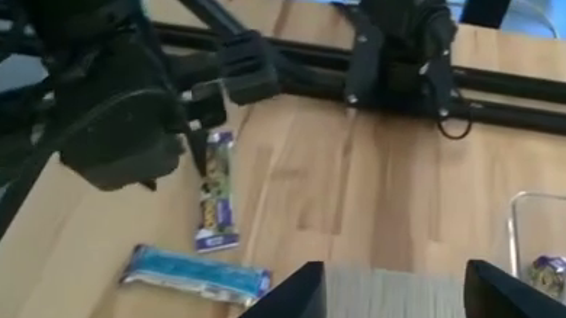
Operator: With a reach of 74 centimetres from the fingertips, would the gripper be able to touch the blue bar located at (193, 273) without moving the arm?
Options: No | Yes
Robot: Yes
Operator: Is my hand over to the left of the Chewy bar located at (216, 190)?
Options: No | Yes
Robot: No
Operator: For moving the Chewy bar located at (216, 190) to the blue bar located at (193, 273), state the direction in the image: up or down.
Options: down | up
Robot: down
